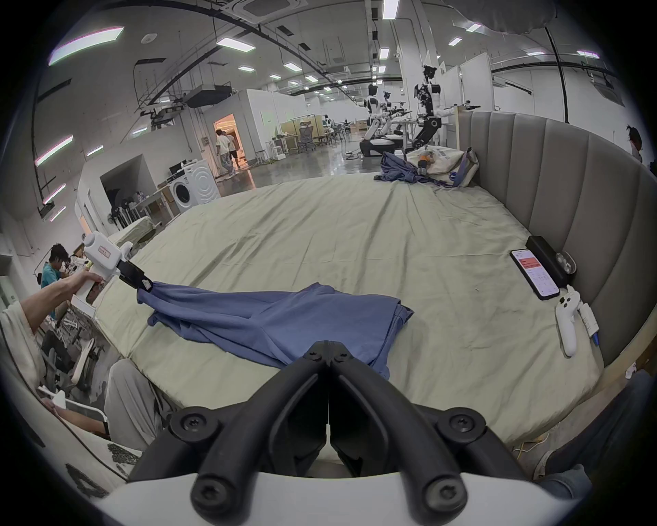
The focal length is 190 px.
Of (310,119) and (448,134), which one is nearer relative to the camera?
(448,134)

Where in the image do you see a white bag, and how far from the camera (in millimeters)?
(441, 163), 706 millimeters

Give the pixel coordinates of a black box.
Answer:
[544, 257]

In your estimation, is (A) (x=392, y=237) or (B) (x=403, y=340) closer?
(B) (x=403, y=340)

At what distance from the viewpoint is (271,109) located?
223.90 inches

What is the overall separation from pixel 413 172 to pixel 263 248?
0.75 m

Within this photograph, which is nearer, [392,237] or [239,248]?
[392,237]

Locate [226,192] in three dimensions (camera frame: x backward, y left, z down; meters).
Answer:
(-3.690, 2.230, -1.541)

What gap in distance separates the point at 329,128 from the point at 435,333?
7300 mm

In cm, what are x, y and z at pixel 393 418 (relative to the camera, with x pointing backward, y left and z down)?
(-4.8, -2.1, 5.0)

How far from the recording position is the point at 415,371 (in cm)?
22.4

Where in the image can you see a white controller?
[567, 324]

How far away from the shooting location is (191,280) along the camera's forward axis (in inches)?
18.93

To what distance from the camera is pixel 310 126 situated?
218.75 inches

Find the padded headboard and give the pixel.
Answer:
(568, 199)

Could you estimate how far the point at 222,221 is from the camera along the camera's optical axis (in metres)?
0.82

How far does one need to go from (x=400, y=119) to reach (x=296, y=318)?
4.23m

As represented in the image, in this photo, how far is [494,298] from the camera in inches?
10.73

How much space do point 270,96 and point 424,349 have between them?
28.155 ft

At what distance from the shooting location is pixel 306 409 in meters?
0.07

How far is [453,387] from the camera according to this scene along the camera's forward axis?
18.9cm

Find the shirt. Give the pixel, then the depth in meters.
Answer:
(283, 320), 0.292 meters
